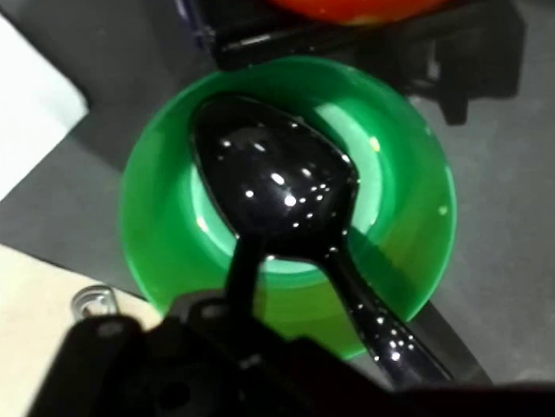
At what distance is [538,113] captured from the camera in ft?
0.790

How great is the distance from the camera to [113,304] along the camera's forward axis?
0.887 feet

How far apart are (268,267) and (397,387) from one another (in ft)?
0.251

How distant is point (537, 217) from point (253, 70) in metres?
0.147

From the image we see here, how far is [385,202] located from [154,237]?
0.318 feet

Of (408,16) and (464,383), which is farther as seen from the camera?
(464,383)

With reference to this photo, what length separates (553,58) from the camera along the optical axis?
0.764 ft

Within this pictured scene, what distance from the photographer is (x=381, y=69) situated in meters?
0.236

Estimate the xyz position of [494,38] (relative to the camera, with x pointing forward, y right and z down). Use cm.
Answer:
(23.0, 8.9, -7.0)

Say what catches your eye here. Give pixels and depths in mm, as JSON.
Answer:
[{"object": "counter", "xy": [513, 245], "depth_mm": 262}, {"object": "small green bowl", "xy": [395, 191], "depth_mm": 243}, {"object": "glossy black spoon", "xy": [277, 174], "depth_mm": 218}]

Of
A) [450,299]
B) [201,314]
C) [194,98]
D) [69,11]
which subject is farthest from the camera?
[450,299]

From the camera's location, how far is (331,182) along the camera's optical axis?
0.222 metres

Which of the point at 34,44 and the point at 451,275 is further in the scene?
the point at 451,275

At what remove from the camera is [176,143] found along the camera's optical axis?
220mm

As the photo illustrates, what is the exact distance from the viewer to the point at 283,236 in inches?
9.10

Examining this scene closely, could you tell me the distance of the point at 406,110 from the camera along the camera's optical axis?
0.192 m

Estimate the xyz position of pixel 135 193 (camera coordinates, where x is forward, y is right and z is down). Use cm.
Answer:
(20.8, -5.0, -0.5)
